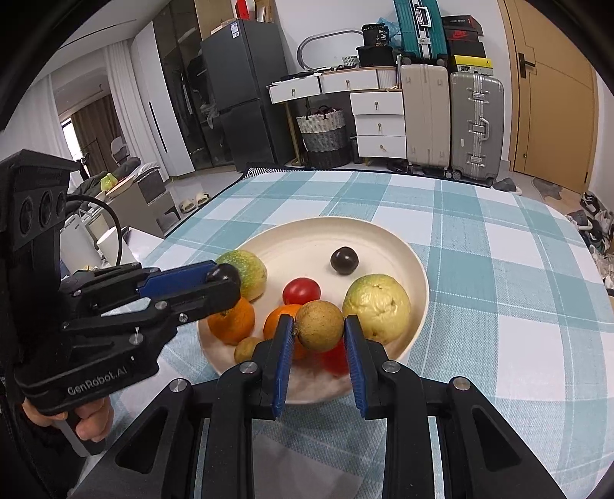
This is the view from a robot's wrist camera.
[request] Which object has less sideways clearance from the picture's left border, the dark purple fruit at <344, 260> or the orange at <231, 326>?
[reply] the orange
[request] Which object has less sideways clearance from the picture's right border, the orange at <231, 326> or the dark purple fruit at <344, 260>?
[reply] the dark purple fruit
